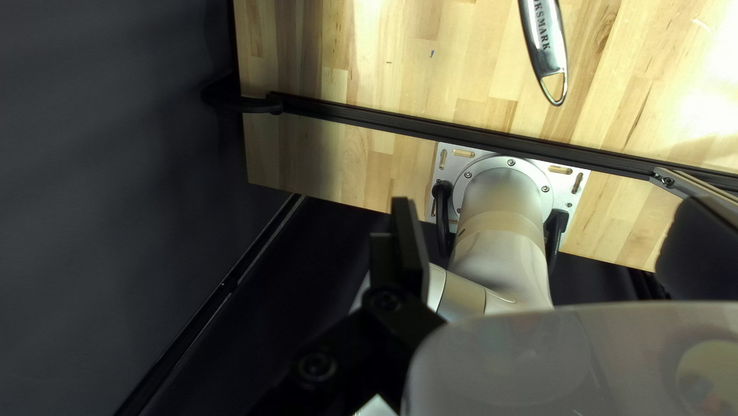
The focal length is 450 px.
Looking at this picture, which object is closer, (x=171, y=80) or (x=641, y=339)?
(x=641, y=339)

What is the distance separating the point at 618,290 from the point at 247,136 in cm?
78.3

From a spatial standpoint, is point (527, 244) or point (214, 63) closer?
point (527, 244)

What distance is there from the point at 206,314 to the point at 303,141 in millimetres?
385

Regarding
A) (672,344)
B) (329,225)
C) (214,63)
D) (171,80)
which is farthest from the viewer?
(329,225)

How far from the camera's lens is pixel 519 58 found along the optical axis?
508mm

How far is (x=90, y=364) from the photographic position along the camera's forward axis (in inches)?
21.58

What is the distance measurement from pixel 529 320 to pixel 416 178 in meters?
0.548

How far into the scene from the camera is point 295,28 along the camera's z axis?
0.559m

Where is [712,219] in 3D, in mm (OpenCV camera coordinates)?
(97, 3, 129)

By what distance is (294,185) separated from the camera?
2.242 ft

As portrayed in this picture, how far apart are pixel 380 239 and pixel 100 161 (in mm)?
485

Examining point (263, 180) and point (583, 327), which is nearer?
point (583, 327)

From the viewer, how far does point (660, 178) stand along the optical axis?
1.665 ft

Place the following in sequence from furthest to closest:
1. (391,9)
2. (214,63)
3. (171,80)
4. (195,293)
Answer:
(195,293), (214,63), (171,80), (391,9)

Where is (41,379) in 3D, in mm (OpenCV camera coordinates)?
(-358, 187, 477)

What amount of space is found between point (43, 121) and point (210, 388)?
18.87 inches

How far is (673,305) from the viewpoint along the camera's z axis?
8.0 centimetres

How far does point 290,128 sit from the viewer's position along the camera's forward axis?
24.93 inches

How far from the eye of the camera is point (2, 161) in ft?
1.290

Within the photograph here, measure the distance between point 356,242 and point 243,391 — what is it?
0.412 m

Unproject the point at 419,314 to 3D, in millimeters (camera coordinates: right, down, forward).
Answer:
(11, 23, 97)

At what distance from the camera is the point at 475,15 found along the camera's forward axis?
0.498 metres
